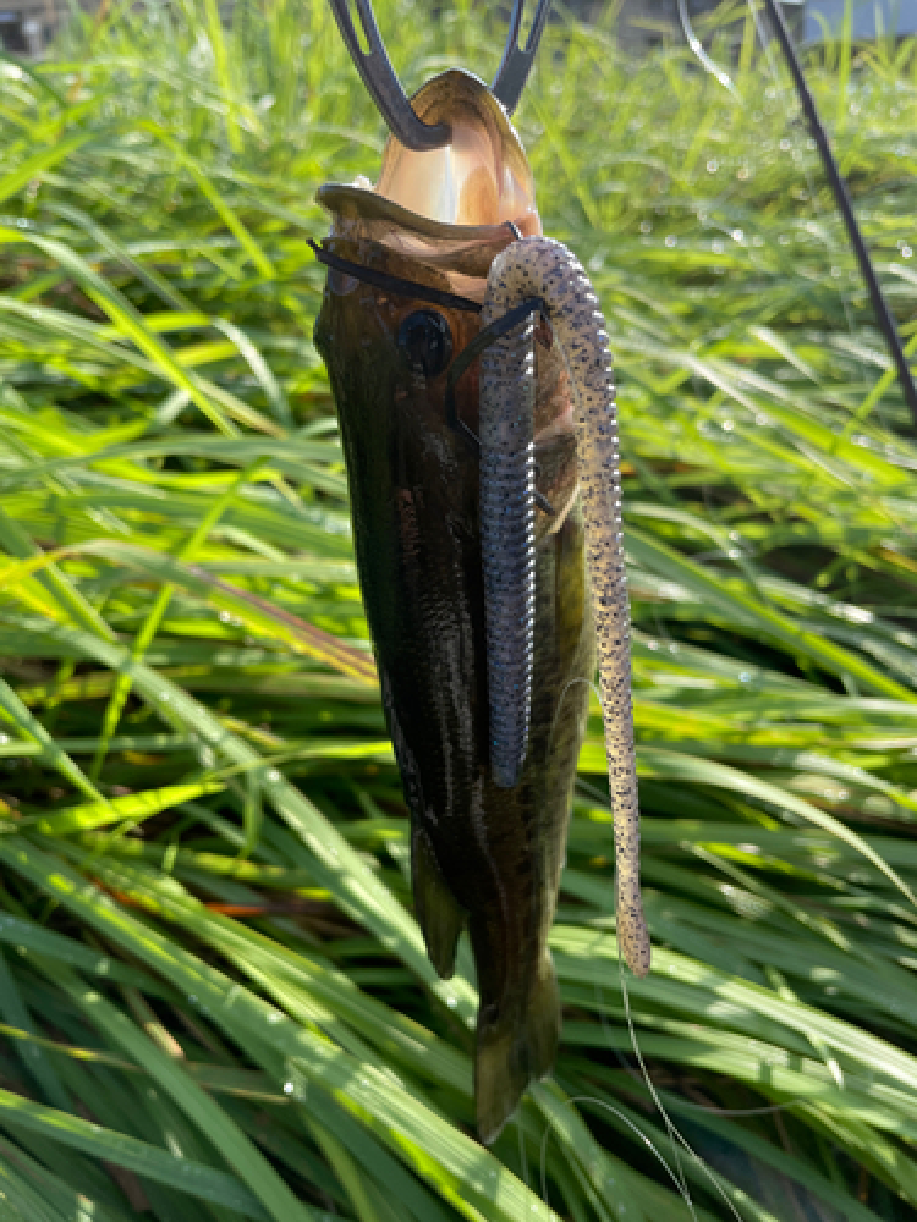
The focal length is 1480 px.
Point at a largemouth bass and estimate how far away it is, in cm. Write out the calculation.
Position in the image: (448, 570)
Edges: (426, 86), (500, 1127)
Size in pixels = sqrt((500 - 426)**2 + (1127 - 86)**2) = 1044 px
Physical size ~ 18.2 cm
Distance = focal length * physical size / size in pixels = 1480 * 18.2 / 1044 = 25.8 cm
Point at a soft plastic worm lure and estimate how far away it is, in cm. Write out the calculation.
Position in the image: (517, 524)
Edges: (531, 238), (634, 971)
Size in pixels = sqrt((634 - 531)**2 + (971 - 238)**2) = 740 px
Physical size ~ 11.7 cm
Distance = focal length * physical size / size in pixels = 1480 * 11.7 / 740 = 23.4 cm
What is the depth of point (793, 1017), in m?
0.385
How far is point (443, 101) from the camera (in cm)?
23.9
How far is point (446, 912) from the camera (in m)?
0.310
